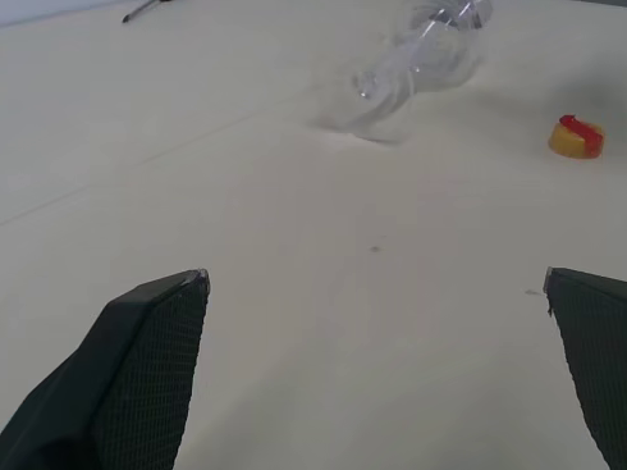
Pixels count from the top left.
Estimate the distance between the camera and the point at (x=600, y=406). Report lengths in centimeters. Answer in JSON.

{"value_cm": 8.0}

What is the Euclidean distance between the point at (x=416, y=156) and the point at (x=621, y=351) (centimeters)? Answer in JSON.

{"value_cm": 24.7}

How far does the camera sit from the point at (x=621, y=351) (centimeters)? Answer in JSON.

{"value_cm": 7.4}

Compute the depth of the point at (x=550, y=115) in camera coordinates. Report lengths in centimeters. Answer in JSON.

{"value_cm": 34.9}

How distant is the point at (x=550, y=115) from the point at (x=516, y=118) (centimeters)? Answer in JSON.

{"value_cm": 2.6}

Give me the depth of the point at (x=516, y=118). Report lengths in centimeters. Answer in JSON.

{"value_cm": 34.7}

